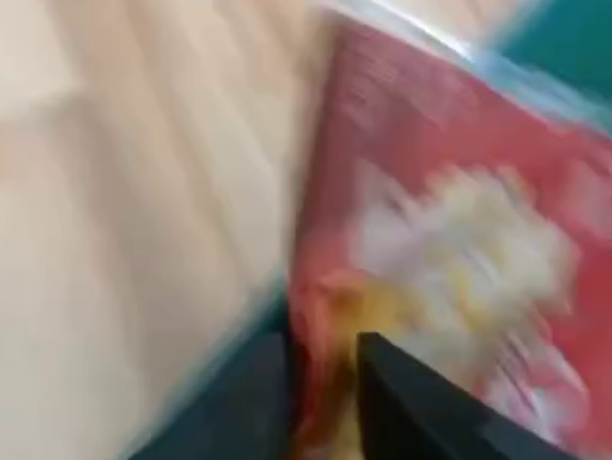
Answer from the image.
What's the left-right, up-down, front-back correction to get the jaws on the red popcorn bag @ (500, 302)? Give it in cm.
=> 3.5 centimeters to the right; 0.3 centimeters up; 1.3 centimeters forward
